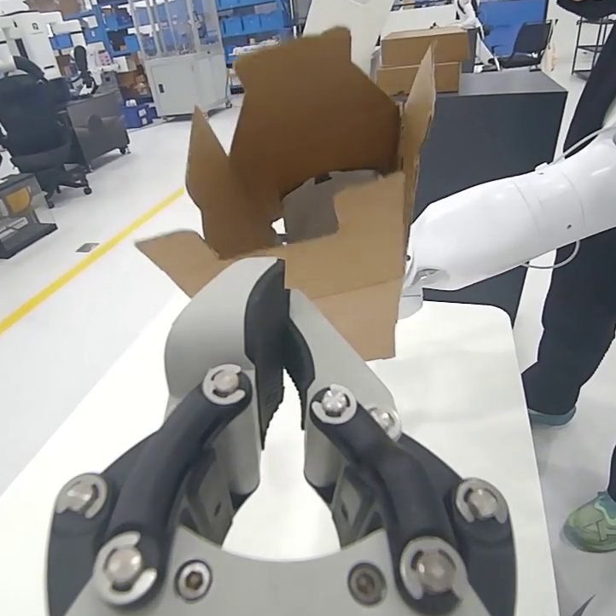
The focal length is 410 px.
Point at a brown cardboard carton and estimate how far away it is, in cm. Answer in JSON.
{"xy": [401, 49], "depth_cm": 101.3}
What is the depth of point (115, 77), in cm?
568.3
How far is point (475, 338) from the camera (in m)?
0.597
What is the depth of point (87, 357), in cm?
171.4
